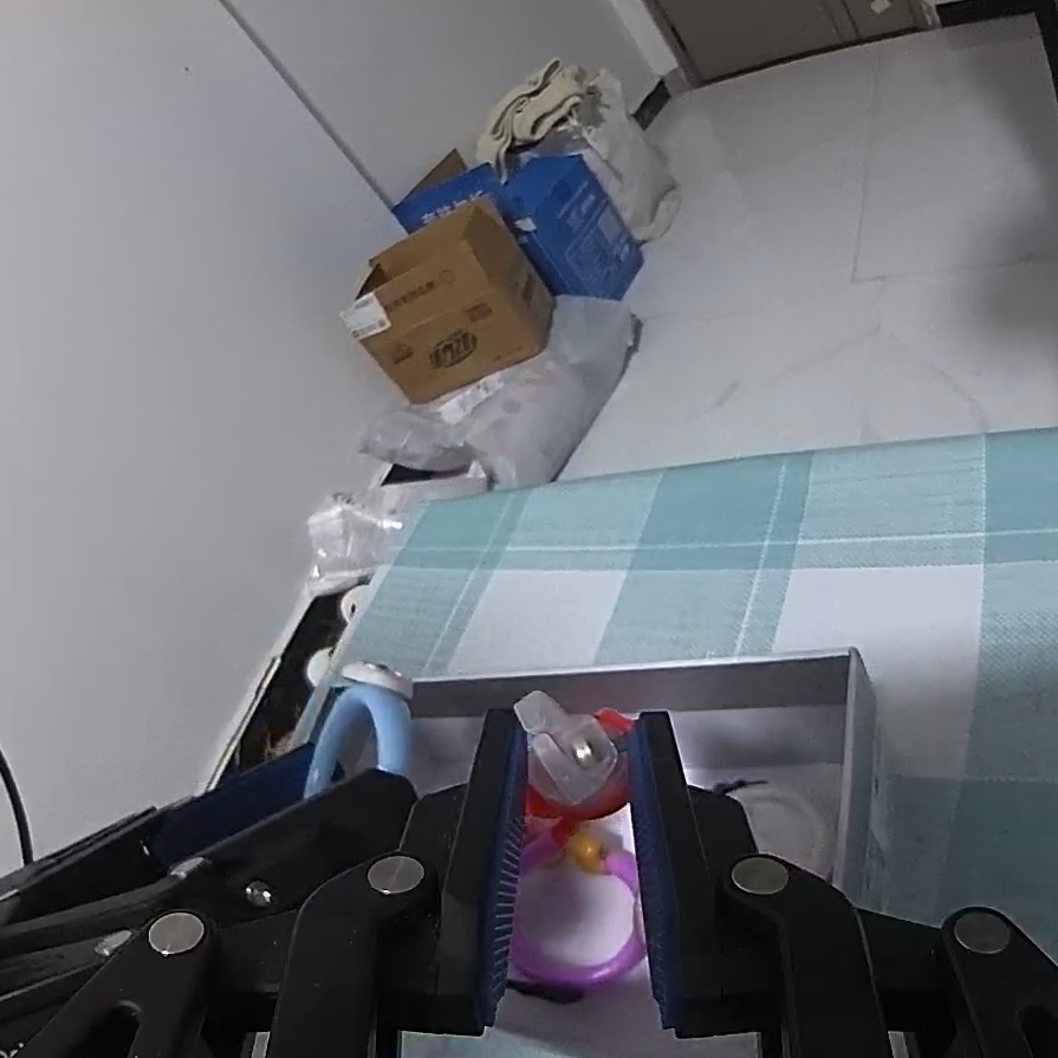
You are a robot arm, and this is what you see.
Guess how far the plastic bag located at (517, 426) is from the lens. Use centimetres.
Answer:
Close to 103.2 cm.
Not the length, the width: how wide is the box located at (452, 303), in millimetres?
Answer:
Roughly 289 mm.
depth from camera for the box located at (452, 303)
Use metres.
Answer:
Its depth is about 1.037 m.
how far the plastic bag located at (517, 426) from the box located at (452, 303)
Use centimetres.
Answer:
That's roughly 21.6 cm.
